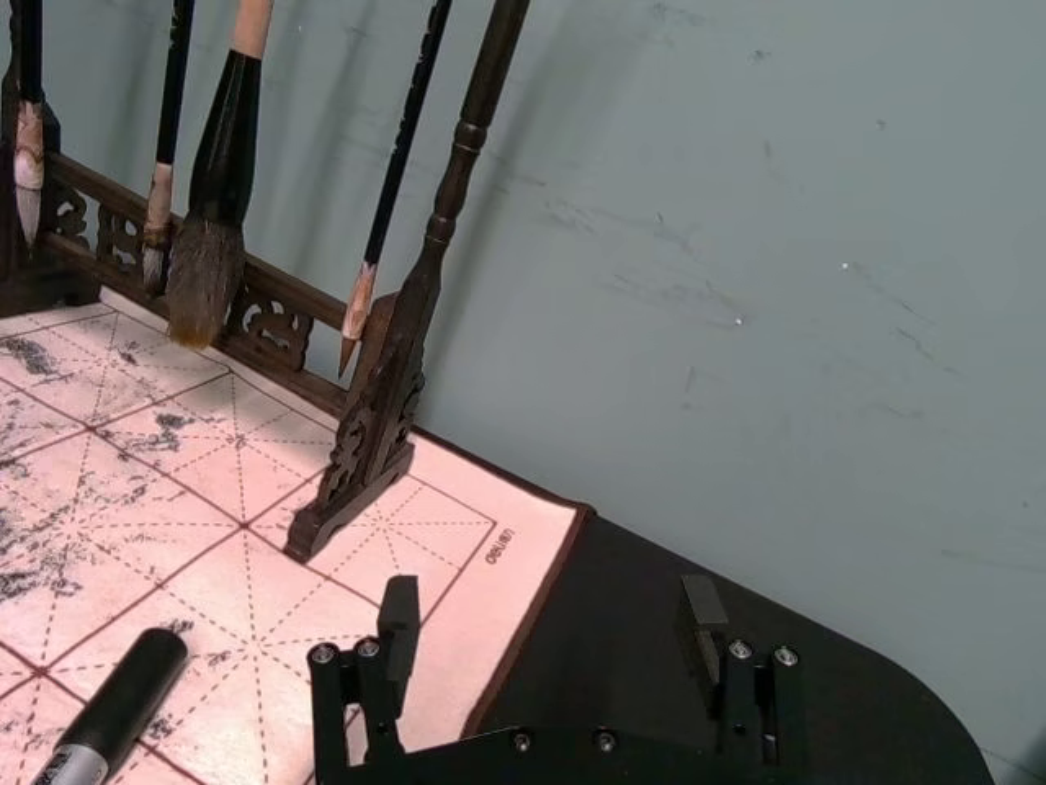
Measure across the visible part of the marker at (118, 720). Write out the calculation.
True size ≈ 1.9 cm
Edge pixels: (91, 699), (138, 735)
Size in pixels = √((138 − 91)² + (735 − 699)²) = 59 px
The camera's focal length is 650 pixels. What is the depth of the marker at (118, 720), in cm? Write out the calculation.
Depth = focal length × true size / size in pixels = 650 × 1.9 / 59 = 20.9 cm
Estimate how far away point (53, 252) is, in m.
0.36
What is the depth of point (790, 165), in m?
0.34
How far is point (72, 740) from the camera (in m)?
0.19
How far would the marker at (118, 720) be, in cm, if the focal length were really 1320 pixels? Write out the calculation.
Depth = focal length × true size / size in pixels = 1320 × 1.9 / 59 = 42.5 cm
